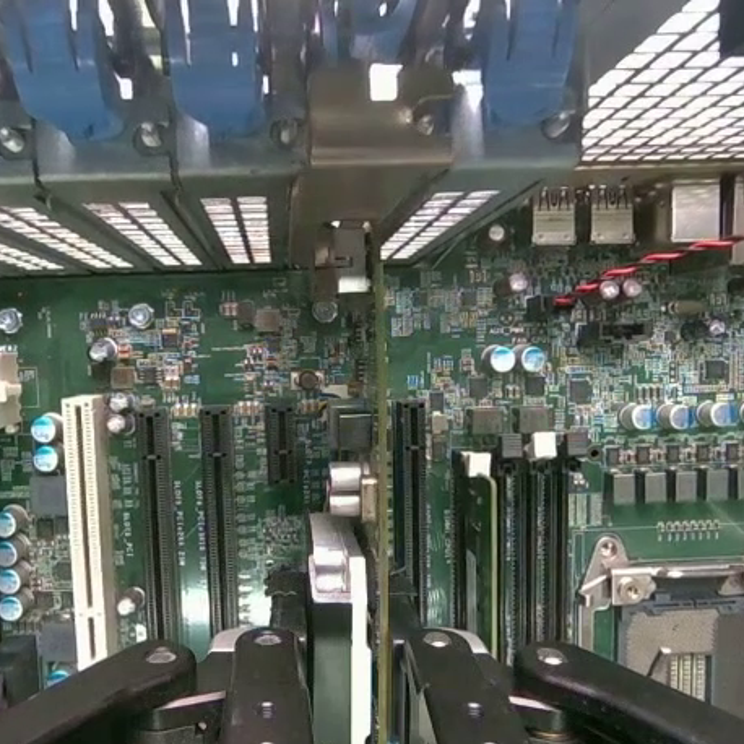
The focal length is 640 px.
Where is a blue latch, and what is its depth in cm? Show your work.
Position in the image: (211, 57)
Edge pixels: (171, 71), (261, 65)
Apparent size = sqrt((261 - 171)**2 + (71 - 65)**2) = 90 px
True size ~ 1.2 cm
Depth = focal length * true size / apparent size = 640 * 1.2 / 90 = 8.5 cm
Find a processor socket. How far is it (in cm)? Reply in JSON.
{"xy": [692, 626], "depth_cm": 21.3}
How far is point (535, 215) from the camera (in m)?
0.189
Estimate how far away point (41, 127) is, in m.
0.093
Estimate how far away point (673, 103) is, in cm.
12.7
